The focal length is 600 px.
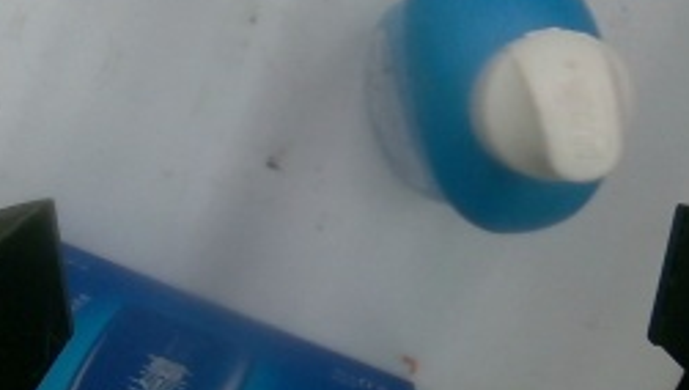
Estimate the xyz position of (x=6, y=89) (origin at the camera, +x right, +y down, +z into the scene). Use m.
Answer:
(-0.182, -0.057, 0.308)

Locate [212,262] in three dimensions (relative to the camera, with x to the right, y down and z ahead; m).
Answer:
(-0.073, 0.037, 0.325)

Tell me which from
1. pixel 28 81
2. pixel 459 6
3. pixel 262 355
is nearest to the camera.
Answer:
pixel 459 6

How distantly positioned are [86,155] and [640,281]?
1.018 feet

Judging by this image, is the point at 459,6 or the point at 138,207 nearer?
the point at 459,6

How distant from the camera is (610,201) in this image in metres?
0.330

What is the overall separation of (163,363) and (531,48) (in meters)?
0.184

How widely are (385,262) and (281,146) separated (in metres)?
0.085

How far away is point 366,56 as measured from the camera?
314 millimetres

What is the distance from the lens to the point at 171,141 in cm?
31.5

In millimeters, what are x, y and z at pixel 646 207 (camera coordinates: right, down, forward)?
(161, 7, 331)

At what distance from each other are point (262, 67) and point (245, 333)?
0.139m

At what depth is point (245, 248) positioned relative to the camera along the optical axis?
0.325 metres

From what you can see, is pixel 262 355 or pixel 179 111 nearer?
pixel 262 355

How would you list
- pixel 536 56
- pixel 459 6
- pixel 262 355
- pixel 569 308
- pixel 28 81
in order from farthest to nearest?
pixel 569 308 → pixel 28 81 → pixel 262 355 → pixel 459 6 → pixel 536 56

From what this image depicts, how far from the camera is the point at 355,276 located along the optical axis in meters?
0.329

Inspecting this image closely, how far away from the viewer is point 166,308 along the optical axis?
0.950 feet

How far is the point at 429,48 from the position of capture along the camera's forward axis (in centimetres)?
15.8

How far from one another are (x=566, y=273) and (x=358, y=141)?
135 millimetres

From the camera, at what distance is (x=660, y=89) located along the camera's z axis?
32.3cm

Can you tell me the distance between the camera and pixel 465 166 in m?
0.154

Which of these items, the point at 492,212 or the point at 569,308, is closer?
the point at 492,212

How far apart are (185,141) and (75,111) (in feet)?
0.202
